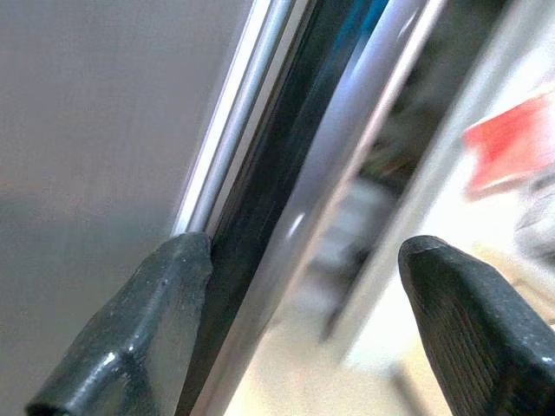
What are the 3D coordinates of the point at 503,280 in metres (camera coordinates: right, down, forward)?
(0.044, 0.014, 0.069)

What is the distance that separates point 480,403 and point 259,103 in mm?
82

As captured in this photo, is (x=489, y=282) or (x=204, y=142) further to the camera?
(x=204, y=142)

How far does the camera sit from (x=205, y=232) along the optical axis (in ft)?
0.331

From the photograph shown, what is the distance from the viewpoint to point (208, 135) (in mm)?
95

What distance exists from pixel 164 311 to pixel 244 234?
0.037 m

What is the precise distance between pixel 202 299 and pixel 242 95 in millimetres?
55

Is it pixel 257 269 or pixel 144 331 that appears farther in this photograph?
pixel 257 269

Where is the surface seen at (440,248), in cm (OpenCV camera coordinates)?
(3.9, 1.0, 8.5)

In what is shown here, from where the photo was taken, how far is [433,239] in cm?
9.5

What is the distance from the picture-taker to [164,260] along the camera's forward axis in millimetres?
72

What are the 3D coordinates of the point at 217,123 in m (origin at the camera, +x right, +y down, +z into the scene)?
(-0.017, -0.022, 0.094)

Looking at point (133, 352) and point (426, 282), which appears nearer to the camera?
point (133, 352)

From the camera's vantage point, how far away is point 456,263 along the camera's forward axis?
2.90 inches

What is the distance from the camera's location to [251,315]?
0.107 meters

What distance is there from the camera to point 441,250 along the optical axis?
0.083 metres

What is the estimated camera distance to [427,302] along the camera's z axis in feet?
0.275

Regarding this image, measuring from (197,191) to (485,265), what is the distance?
7.3cm

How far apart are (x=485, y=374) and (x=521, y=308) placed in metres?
0.013

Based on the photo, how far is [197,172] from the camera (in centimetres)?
9.7
